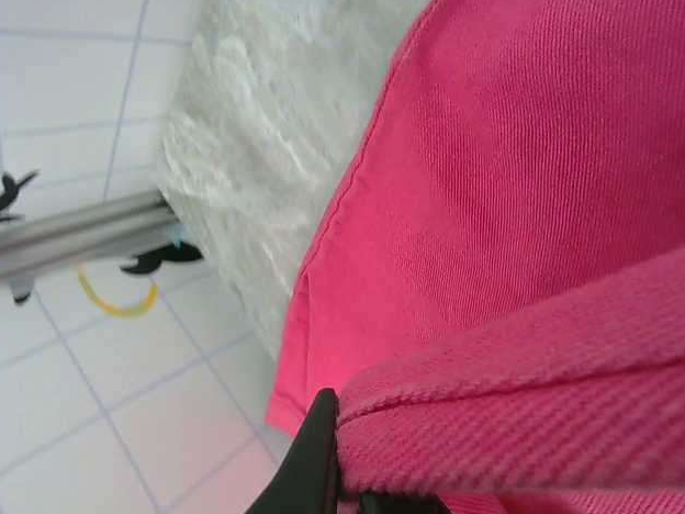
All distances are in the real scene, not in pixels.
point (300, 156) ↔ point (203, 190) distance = 12.0 cm
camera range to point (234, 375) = 41.2 cm
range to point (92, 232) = 38.3 cm
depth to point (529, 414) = 6.1 cm
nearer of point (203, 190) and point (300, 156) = point (300, 156)
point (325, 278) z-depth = 27.5 cm
